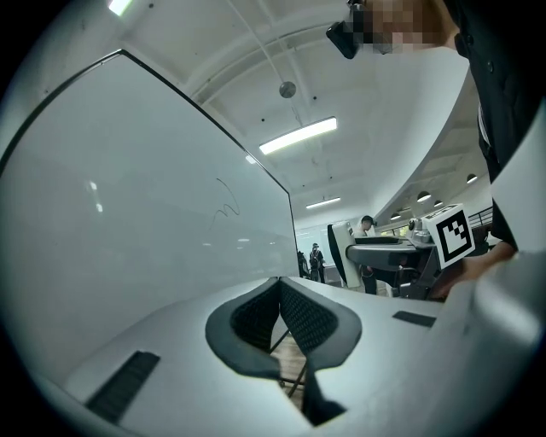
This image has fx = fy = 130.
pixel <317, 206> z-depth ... 18.3 feet
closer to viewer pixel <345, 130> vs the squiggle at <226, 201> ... the squiggle at <226, 201>
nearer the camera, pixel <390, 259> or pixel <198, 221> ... pixel <390, 259>
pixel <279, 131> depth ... 8.0 feet
